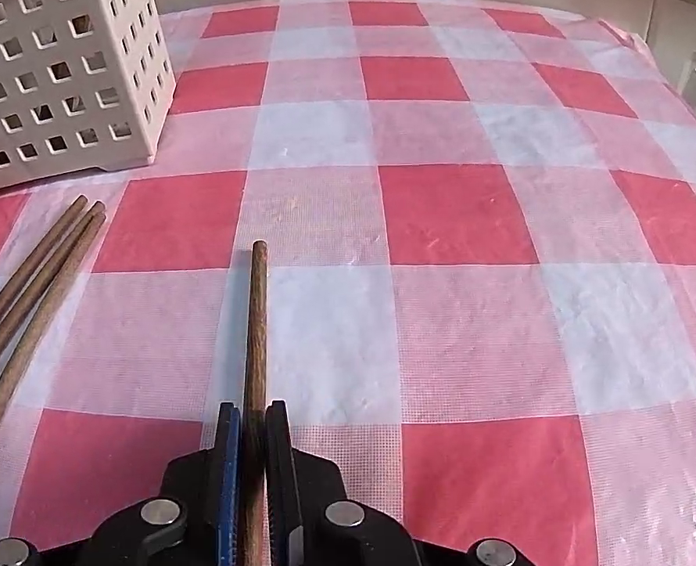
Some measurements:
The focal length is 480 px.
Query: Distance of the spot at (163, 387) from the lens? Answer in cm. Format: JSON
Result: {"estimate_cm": 13.8}
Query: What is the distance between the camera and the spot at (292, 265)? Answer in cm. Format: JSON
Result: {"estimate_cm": 16.9}
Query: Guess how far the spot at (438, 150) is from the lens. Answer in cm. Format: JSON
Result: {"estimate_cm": 21.3}
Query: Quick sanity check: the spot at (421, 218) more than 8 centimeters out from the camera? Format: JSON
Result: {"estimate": true}
